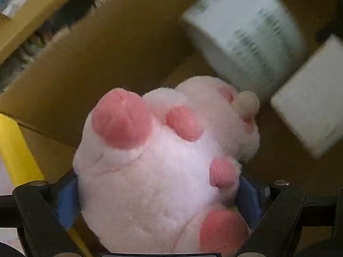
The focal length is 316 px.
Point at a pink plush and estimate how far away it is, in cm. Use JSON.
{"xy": [164, 164], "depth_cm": 11.3}
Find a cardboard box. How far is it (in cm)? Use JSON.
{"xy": [118, 37], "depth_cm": 19.7}
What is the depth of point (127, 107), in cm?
11.1
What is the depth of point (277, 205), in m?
0.084
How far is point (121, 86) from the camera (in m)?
0.233
